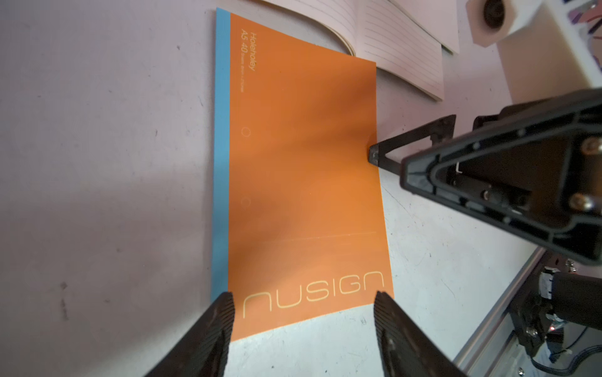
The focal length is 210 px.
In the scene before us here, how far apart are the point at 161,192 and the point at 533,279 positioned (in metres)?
0.473

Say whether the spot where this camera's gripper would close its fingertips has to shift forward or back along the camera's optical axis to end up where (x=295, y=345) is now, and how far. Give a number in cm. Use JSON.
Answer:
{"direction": "forward", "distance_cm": 6.1}

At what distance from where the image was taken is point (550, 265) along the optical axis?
13.04 inches

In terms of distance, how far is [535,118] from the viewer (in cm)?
8.6

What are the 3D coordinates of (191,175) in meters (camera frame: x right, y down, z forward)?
(-0.073, -0.007, 0.138)

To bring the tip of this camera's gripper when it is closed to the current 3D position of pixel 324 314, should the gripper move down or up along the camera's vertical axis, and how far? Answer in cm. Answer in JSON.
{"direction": "down", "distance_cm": 4.5}

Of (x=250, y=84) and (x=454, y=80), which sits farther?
(x=454, y=80)

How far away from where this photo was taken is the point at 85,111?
0.389ft

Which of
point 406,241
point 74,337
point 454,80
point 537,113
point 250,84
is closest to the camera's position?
point 537,113

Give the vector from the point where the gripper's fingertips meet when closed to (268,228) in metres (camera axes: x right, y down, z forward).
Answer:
(-0.025, -0.021, 0.061)

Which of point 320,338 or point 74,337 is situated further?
point 320,338

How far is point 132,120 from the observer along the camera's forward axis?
128mm

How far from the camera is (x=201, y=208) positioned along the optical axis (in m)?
0.139

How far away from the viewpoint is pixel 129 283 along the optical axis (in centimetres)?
11.9

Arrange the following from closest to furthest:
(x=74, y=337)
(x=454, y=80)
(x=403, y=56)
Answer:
(x=74, y=337) → (x=403, y=56) → (x=454, y=80)

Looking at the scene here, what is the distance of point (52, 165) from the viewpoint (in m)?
0.111

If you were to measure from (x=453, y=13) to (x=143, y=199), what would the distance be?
429 mm

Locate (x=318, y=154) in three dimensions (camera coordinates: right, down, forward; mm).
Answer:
(14, -25, 180)

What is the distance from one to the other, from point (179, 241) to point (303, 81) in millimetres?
148

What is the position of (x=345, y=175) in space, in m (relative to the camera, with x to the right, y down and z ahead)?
(0.038, -0.009, 0.189)

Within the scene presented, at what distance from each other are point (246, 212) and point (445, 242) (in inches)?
8.92

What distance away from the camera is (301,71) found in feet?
0.594

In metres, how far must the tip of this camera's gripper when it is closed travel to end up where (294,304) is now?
0.072

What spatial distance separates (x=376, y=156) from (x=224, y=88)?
139 millimetres

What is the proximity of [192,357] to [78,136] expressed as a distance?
129 mm

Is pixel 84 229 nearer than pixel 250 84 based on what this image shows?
Yes

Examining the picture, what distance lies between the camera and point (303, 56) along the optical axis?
184 mm
